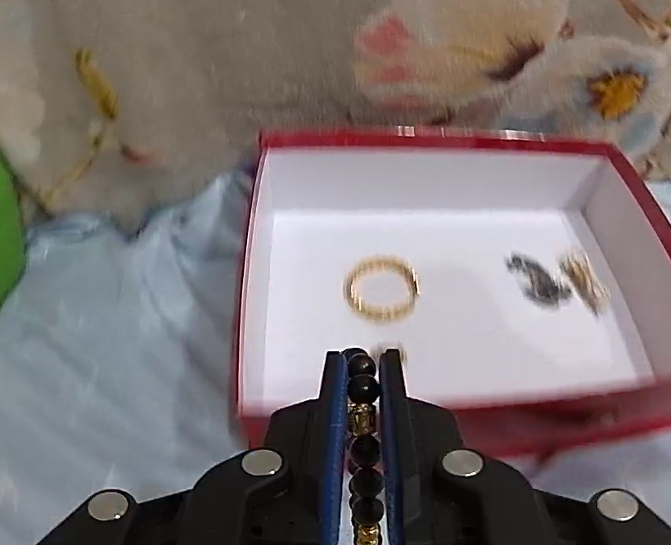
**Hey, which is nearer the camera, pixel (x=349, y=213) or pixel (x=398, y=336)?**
pixel (x=398, y=336)

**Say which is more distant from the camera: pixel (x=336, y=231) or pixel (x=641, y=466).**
pixel (x=336, y=231)

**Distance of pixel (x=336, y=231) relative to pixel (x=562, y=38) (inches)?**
10.5 inches

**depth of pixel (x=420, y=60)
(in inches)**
15.1 inches

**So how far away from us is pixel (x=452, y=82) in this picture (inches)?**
15.8 inches

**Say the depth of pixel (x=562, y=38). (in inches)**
14.6 inches

